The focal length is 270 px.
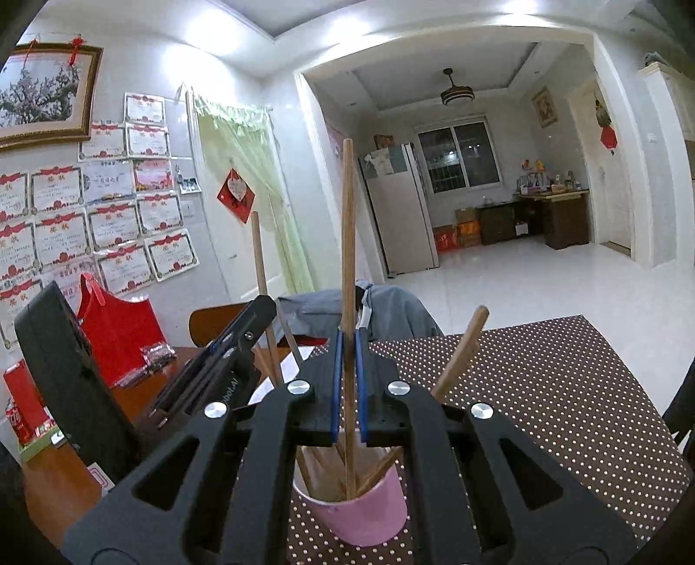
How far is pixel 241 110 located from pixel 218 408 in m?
2.195

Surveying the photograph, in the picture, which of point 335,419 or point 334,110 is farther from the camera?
point 334,110

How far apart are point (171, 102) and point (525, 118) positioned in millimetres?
4944

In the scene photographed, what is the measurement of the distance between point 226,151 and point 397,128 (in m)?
3.448

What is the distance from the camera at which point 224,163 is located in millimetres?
1648

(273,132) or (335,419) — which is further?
(273,132)

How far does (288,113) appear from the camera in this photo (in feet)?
6.734

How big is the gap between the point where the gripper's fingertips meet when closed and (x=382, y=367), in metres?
0.038

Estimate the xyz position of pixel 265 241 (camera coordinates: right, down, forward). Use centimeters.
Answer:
(-64.7, -21.5, 201.8)

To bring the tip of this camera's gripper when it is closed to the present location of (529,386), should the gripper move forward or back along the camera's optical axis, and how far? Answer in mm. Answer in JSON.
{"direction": "forward", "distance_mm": 156}

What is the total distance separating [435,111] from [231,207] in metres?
3.948

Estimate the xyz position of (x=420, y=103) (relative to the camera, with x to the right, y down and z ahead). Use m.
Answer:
(1.190, -2.761, 3.732)

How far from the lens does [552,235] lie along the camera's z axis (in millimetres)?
2686

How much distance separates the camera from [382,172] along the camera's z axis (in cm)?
341.7

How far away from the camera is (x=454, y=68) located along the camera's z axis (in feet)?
8.514

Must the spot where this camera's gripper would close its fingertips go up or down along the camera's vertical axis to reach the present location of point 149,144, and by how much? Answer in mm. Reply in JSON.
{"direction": "up", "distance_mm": 662}

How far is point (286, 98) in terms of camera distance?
2019 mm

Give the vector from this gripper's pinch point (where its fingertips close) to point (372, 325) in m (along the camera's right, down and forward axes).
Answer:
(0.056, 0.101, 0.515)

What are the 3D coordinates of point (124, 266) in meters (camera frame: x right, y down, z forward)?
(-0.927, -0.011, 0.824)

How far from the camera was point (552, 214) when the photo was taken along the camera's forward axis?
2574 millimetres

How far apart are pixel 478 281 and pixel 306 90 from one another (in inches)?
98.90

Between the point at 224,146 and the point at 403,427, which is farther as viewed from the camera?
the point at 224,146

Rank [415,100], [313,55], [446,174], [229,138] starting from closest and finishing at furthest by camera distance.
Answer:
1. [229,138]
2. [313,55]
3. [415,100]
4. [446,174]

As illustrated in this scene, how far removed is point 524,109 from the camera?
3280 millimetres

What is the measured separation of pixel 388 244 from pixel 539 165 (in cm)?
298.4

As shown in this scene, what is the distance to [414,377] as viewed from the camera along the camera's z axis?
404 mm

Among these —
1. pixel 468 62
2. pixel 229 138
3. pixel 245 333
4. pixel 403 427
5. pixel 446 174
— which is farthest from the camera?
pixel 446 174
